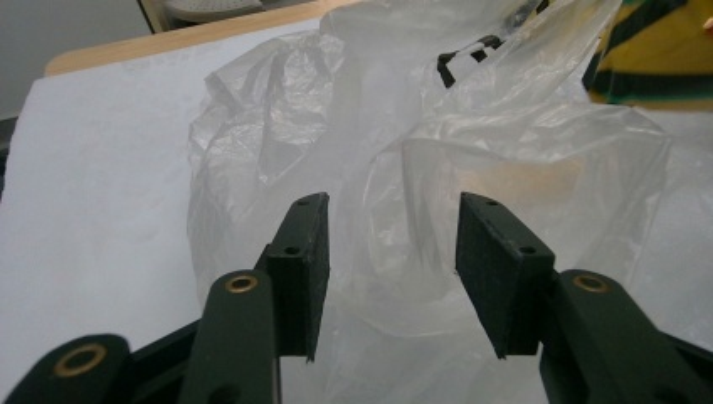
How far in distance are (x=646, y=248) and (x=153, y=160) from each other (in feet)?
0.953

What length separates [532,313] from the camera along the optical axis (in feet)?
0.241

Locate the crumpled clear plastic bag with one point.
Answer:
(404,177)

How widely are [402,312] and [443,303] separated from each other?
1.9 cm

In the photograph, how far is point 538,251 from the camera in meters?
0.072

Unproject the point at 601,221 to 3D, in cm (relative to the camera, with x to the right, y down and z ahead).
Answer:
(12.7, 1.0, 18.8)

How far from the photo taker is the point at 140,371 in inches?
2.28

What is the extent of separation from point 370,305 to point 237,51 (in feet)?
0.911

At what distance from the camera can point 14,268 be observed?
188mm

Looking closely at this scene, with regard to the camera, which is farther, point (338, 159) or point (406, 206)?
point (338, 159)

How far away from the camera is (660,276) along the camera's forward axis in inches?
6.74

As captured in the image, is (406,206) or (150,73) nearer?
(406,206)

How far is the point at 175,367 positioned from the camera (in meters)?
0.062

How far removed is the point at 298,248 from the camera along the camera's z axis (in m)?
0.076

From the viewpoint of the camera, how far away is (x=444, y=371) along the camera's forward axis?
0.142 metres

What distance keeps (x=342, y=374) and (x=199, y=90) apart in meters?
0.252

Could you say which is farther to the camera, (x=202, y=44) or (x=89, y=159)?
(x=202, y=44)

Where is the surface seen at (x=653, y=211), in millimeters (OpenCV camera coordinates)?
(156, 5, 191)
